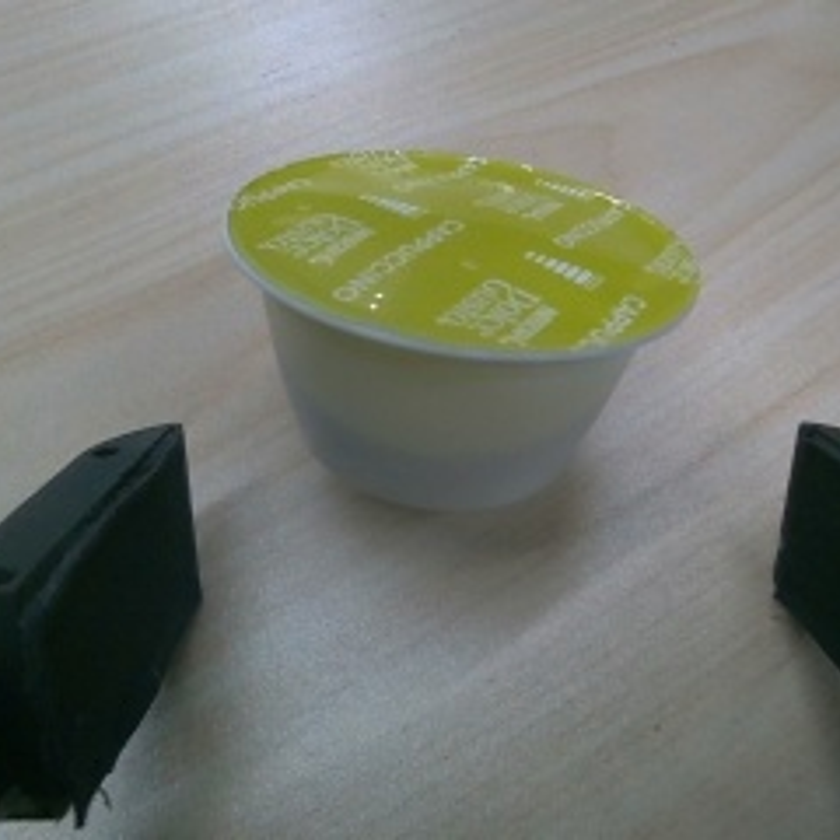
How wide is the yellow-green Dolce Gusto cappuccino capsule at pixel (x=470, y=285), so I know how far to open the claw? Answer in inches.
1.7
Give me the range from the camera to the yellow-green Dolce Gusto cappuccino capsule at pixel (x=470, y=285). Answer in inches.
3.1
